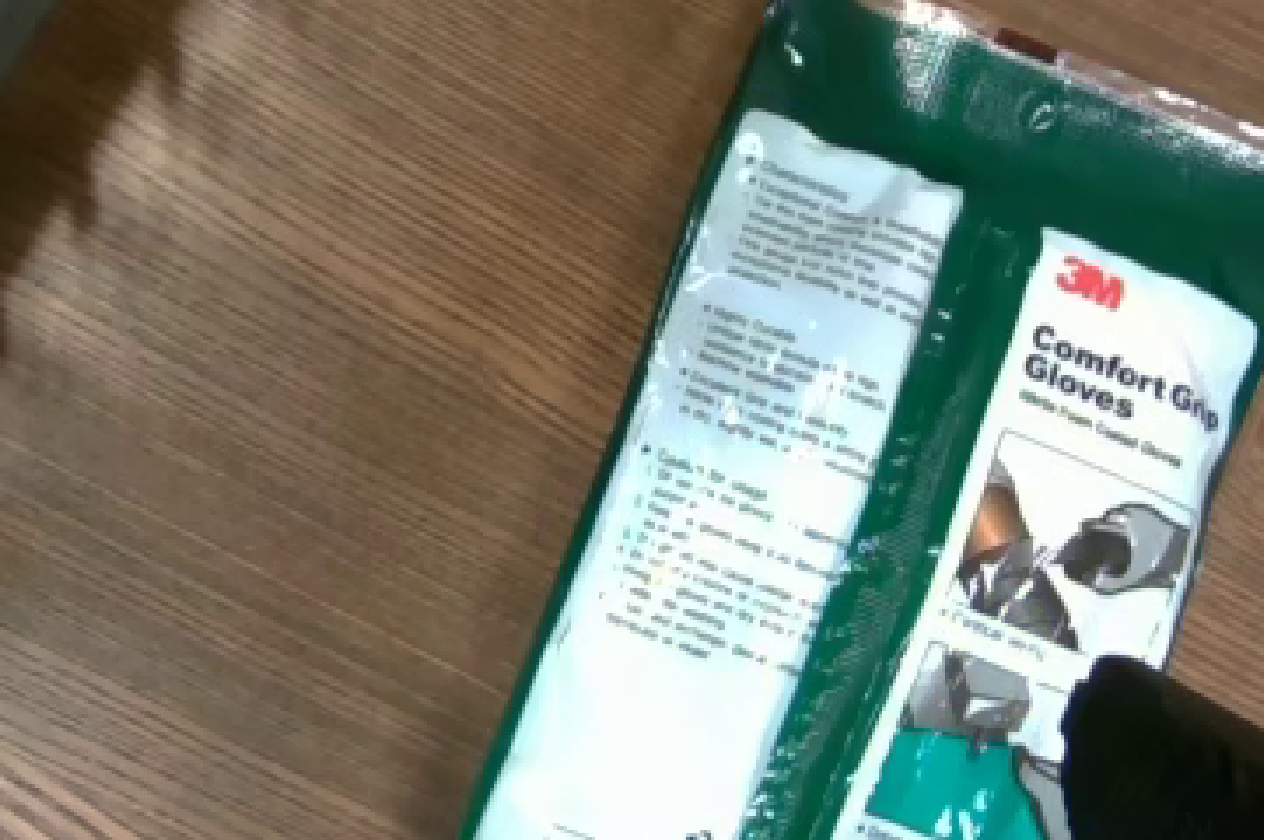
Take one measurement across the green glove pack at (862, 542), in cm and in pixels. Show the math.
Physical size ≈ 12.8 cm
Edges: (612, 450), (1167, 654)
Apparent size = √((1167 − 612)² + (654 − 450)²) = 591 px
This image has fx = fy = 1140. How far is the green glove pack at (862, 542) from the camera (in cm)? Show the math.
Depth = focal length × physical size ÷ apparent size = 1140 × 12.8 ÷ 591 = 24.7 cm
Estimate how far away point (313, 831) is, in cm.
24.6
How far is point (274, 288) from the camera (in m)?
0.257
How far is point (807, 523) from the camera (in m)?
0.237
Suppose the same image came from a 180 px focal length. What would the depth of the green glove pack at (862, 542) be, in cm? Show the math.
Depth = focal length × physical size ÷ apparent size = 180 × 12.8 ÷ 591 = 3.9 cm
